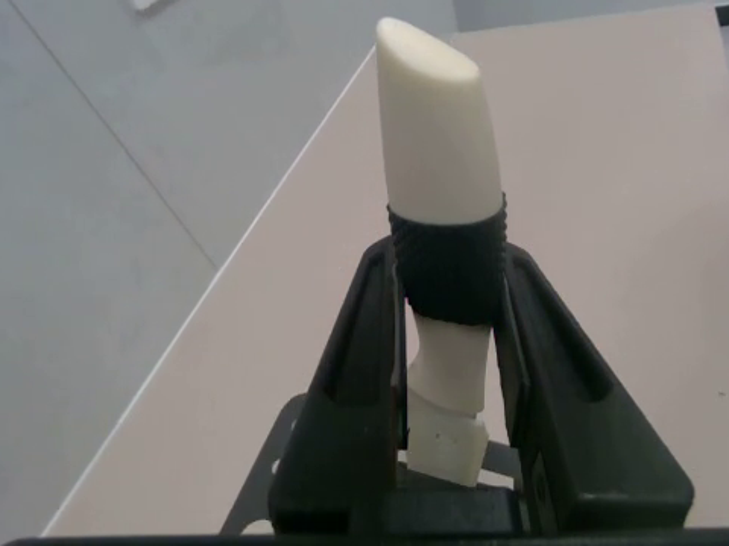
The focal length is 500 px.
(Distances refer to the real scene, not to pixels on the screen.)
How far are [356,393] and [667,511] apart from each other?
43 millimetres

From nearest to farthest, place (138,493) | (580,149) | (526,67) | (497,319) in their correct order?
1. (497,319)
2. (138,493)
3. (580,149)
4. (526,67)

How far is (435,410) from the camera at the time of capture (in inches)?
5.13

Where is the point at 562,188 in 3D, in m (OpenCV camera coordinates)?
(0.230, -0.098, 0.556)

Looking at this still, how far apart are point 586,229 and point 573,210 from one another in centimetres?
3.7

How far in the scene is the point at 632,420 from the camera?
0.213 feet

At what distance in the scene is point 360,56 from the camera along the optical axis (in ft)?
3.00

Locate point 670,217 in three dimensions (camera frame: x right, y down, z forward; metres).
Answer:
(0.312, -0.057, 0.476)

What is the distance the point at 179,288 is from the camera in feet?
1.93

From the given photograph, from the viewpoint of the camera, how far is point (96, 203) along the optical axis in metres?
0.49

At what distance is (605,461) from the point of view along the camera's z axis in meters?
0.06

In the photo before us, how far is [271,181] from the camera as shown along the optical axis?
71.8 cm

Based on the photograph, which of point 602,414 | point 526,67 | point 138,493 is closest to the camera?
point 602,414

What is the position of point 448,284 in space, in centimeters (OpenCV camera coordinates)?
(1.6, 0.2, 9.1)

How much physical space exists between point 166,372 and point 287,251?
0.20 metres

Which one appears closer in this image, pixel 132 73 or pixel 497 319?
pixel 497 319

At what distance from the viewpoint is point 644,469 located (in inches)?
2.28

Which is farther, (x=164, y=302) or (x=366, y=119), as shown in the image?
(x=366, y=119)

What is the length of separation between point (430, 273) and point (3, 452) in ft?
1.59

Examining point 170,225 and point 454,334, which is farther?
point 170,225

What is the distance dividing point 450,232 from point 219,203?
0.59m

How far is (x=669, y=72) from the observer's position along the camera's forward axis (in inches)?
25.36

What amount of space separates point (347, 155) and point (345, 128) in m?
0.08
